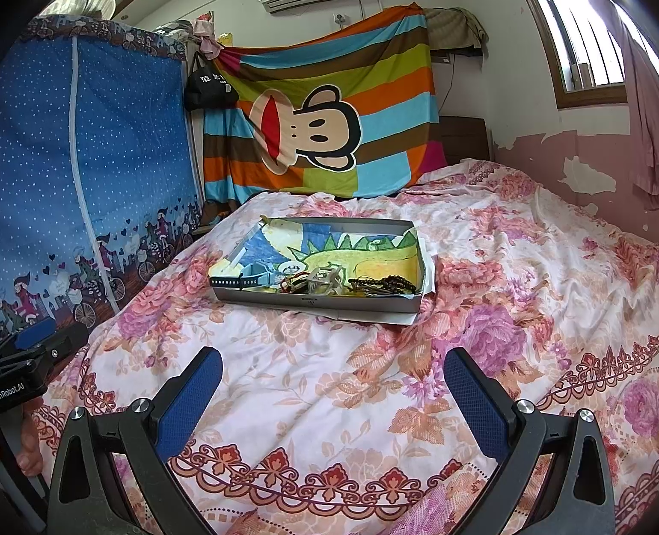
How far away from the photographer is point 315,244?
0.557 m

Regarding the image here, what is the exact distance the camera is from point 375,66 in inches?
54.67

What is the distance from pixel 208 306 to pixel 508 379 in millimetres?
457

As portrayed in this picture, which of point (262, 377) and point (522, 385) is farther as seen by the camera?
point (262, 377)

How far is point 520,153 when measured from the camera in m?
1.211

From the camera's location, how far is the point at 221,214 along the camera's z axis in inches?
54.11

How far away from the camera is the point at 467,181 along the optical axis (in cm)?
126.3

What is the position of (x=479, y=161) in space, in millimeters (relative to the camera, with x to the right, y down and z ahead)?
(915, -660, 1332)

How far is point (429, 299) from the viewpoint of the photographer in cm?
40.7

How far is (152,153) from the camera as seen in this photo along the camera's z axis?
3.064ft

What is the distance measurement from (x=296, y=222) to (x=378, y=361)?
39.6 cm

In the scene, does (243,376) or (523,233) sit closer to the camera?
(243,376)

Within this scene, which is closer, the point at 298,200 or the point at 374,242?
the point at 374,242

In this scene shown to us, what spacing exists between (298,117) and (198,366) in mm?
1761

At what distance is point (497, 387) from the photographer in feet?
0.224

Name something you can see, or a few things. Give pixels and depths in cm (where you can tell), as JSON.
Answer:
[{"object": "floral bedspread", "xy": [521, 285], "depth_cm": 34.4}, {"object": "pale clip", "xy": [322, 281], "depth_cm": 39.0}, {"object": "dark-strapped watch", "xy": [243, 281], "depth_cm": 39.7}, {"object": "shallow grey box tray", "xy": [316, 303], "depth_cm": 39.3}, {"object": "blue fabric wardrobe", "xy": [85, 165]}]

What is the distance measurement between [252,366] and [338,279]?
7.28 inches

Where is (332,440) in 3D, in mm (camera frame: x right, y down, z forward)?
(3, 142, 183)
